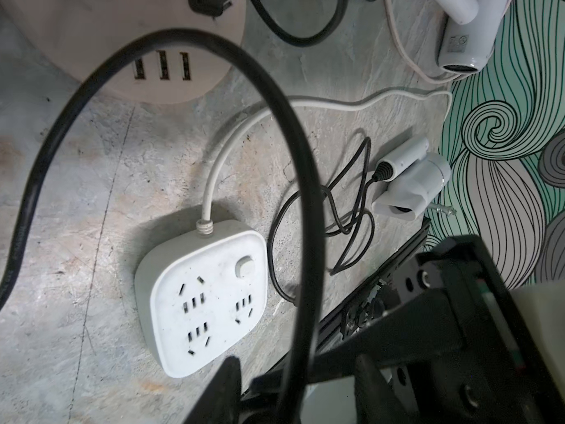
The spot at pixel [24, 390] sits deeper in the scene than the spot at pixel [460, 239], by 0.051 metres.
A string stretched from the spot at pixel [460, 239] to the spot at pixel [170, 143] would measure 0.173 metres.
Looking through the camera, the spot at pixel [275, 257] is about 0.296 metres away.
